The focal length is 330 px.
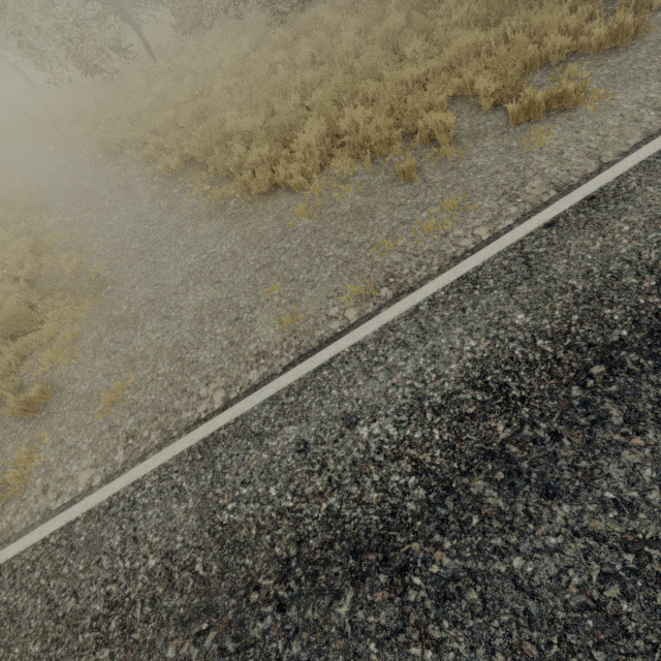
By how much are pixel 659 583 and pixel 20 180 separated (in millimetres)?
18946

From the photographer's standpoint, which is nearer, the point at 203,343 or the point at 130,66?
the point at 203,343

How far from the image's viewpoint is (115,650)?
286 centimetres

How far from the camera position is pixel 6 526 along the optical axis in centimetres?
418

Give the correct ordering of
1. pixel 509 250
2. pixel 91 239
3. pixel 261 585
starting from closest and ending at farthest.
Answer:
pixel 261 585, pixel 509 250, pixel 91 239

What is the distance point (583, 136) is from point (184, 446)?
6621mm

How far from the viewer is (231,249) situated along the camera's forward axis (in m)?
5.82

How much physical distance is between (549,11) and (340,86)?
408 cm

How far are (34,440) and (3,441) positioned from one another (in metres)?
0.69

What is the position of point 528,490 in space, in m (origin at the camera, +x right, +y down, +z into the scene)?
(1.51, 1.22, 2.52)

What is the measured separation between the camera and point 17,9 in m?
9.97

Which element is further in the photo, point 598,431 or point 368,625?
point 598,431

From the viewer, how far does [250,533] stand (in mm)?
3021

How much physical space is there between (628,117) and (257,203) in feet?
19.4

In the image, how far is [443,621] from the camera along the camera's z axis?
2.28 m

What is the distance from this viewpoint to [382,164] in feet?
18.8

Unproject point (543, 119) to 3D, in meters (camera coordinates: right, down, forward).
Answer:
(3.25, -3.22, 5.03)

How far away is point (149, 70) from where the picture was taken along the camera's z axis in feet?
42.5

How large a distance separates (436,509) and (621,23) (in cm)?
769

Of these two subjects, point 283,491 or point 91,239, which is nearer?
point 283,491

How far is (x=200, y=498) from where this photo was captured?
3373mm

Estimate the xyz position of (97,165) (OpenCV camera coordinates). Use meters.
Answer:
(-7.71, -5.45, 10.94)

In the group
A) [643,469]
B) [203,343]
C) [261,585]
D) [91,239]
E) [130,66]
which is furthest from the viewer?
[130,66]
